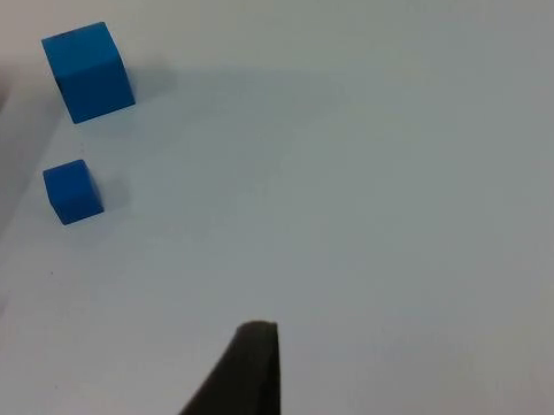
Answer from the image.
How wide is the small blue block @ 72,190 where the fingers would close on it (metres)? The small blue block @ 72,190 has a width of 0.030 m.
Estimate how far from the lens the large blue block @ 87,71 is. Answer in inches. The camera sees the large blue block @ 87,71 at a depth of 20.2 in.
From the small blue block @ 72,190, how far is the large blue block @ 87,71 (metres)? The small blue block @ 72,190 and the large blue block @ 87,71 sit about 0.097 m from each other.
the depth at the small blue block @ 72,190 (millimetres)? The estimated depth of the small blue block @ 72,190 from the camera is 469 mm.
